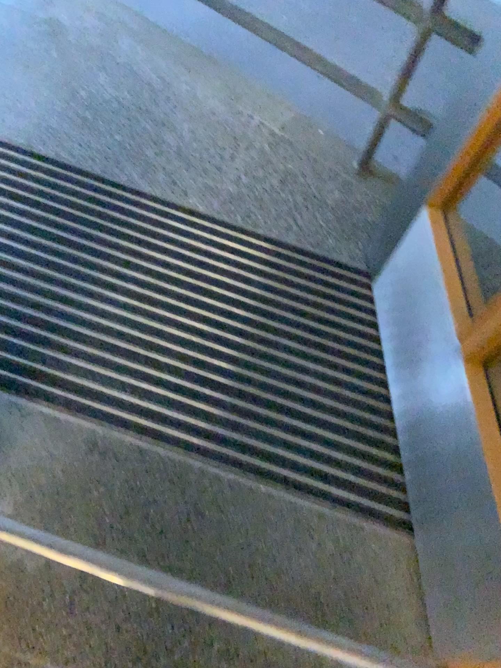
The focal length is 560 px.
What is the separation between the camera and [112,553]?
41.2 inches

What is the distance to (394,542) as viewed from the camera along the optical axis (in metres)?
1.15

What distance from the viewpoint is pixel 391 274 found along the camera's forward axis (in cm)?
139

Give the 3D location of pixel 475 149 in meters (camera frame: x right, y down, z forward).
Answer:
(0.42, -0.33, 1.04)

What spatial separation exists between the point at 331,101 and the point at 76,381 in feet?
8.87

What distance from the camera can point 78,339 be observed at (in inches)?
49.7

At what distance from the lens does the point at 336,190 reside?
1646 mm

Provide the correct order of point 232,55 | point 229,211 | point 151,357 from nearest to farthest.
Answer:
point 151,357
point 229,211
point 232,55

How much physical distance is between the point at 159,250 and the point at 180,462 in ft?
1.81

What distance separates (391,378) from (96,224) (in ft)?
2.74

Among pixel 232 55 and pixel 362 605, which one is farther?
pixel 232 55

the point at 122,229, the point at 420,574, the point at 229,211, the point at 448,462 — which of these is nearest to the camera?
the point at 448,462

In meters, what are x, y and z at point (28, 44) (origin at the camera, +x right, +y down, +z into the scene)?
(-0.69, -0.88, 1.74)

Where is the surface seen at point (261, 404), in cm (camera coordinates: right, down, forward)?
(3, 17, 126)

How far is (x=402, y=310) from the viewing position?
1277 millimetres

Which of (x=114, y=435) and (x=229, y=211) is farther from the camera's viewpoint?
(x=229, y=211)

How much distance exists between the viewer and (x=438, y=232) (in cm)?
114

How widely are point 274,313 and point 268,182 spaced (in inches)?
17.5

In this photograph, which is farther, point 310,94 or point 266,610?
point 310,94

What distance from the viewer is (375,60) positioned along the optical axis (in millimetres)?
3635

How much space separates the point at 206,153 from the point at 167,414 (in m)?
0.82

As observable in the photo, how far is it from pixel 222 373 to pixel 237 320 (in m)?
0.15

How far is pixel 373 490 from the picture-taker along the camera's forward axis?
3.94 ft
